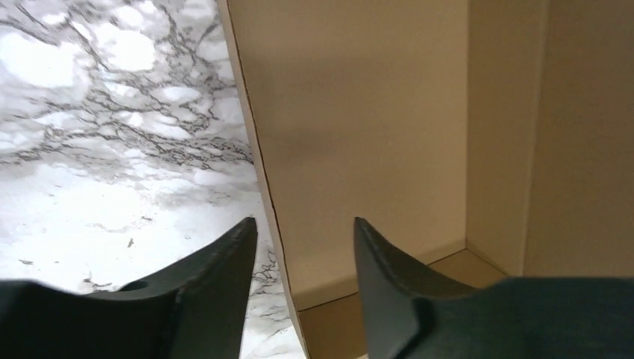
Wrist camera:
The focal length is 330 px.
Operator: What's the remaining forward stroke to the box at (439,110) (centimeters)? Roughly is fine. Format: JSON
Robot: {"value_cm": 13}
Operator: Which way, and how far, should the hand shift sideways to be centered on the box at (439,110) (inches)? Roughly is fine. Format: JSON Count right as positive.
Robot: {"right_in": 4}
